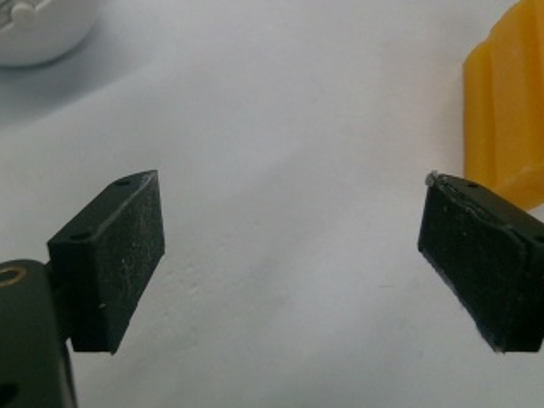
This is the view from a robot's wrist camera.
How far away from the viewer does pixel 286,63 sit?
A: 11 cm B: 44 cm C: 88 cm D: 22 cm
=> D
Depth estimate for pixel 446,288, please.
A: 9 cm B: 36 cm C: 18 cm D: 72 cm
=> C
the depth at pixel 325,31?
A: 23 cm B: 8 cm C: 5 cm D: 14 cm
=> A
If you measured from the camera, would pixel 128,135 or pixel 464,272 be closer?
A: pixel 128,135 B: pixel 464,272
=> B
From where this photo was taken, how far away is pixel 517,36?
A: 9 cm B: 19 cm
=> B
